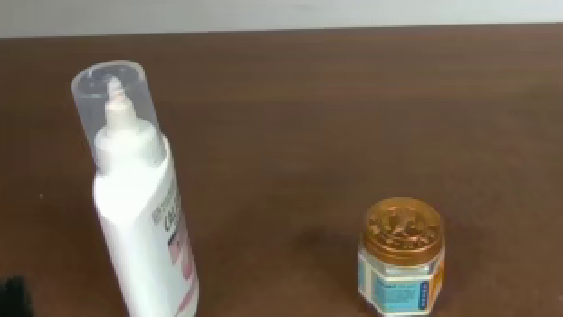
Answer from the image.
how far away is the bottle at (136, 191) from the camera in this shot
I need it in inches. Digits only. 9.4
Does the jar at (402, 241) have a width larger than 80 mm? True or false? false
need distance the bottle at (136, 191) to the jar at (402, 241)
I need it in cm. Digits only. 12.5
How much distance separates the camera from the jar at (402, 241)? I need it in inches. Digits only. 11.1
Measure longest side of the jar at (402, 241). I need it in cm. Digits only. 5.9
